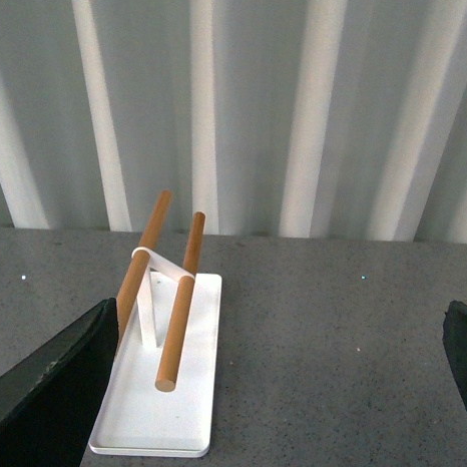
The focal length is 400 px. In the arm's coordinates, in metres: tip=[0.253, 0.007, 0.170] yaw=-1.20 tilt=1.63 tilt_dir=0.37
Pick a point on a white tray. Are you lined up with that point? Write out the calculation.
White tray: pixel (142, 421)
Where the gripper would land if lowered straight down: below the picture
Error right in the picture ≈ -0.095 m
Error up in the picture ≈ 0.175 m
Picture right, in the arm's axes = (cos(yaw), sin(yaw)) = (cos(-1.20), sin(-1.20)) = (0.362, -0.932)
Picture up, in the arm's axes = (-sin(yaw), cos(yaw)) = (0.932, 0.362)
Move = error right × picture right + error up × picture up = -0.095 × (0.362, -0.932) + 0.175 × (0.932, 0.362) = (0.129, 0.152) m
Goal = tip + move = (0.253, 0.007) + (0.129, 0.152) = (0.382, 0.159) m
Length of the move = √(0.129² + 0.152²) = 0.199 m
Lined up (within 0.02 m)? 0.199 ≥ 0.02, so no
